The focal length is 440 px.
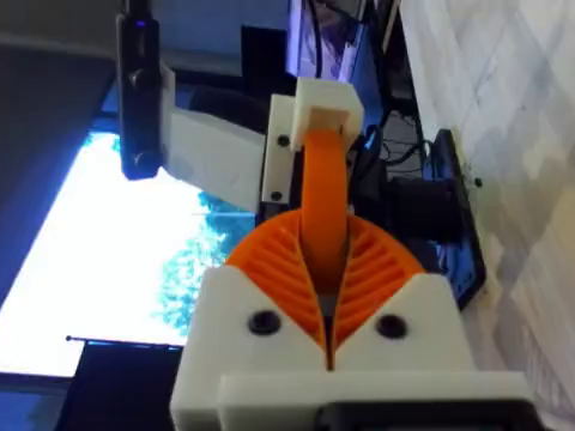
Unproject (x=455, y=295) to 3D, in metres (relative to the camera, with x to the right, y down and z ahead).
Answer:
(0.158, 0.075, 0.402)

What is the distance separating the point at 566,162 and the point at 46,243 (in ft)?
10.07

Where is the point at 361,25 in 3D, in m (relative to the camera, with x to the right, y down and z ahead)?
(0.164, -0.423, 0.958)

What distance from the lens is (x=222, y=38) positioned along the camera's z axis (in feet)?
11.67

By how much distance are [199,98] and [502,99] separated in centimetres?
25.7

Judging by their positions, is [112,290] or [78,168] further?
[78,168]

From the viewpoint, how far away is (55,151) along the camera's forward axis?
10.514 ft

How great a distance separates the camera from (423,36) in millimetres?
639

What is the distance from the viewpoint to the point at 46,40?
12.084ft

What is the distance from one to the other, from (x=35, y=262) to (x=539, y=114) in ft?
9.85

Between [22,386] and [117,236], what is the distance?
3.286ft

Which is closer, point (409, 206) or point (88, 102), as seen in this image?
point (409, 206)

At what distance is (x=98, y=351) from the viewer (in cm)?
199.2

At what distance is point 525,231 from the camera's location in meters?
0.31

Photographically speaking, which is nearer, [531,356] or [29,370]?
[531,356]

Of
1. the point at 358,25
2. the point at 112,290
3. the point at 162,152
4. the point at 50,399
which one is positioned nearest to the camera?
the point at 162,152

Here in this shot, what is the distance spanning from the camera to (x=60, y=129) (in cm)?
332.5

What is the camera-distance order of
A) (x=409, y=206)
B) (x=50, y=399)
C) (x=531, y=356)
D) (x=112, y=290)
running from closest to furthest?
(x=531, y=356)
(x=409, y=206)
(x=50, y=399)
(x=112, y=290)

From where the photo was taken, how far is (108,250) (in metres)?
2.89

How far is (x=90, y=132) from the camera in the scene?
3364 millimetres

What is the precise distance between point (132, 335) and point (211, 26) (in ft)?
7.84

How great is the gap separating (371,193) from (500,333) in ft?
0.51

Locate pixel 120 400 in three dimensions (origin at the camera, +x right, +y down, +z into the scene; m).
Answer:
(-0.672, 0.750, 1.840)
